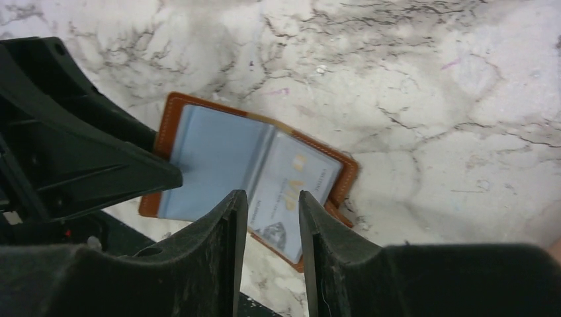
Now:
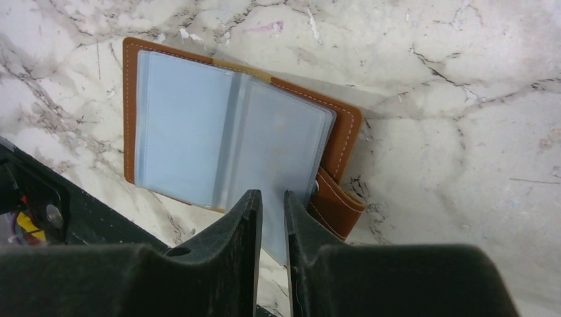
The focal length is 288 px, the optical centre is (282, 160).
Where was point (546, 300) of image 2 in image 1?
hidden
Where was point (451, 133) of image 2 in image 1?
[409, 160]
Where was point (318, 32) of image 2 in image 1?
[313, 95]
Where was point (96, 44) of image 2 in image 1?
[145, 104]
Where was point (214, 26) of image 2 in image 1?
[238, 91]
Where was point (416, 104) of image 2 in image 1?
[383, 142]
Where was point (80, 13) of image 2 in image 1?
[134, 83]
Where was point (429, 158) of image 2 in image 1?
[396, 179]
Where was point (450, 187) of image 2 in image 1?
[413, 200]
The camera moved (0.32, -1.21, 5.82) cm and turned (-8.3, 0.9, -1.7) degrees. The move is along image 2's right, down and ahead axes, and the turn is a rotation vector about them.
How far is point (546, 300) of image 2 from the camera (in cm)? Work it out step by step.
Same point in image 1: hidden, so can't triangulate
Depth ≈ 13.3 cm
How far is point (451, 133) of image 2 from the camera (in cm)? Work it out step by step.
Same point in image 1: (409, 160)
Lens distortion: small
Without the rotation = (409, 160) rotated by (8.3, -0.9, 1.7) degrees = (405, 122)
Disparity in x = 405 − 451 = -46 px
Pixels from centre = 405 − 282 = 123 px
Depth = (focal length × move right − pixels from centre × move ahead) ÷ disparity = (288 × 0.32 − 123 × 5.82) ÷ (-46) = (92.16 − 715.86) ÷ (-46) = -623.7 ÷ (-46) = 13.6 cm
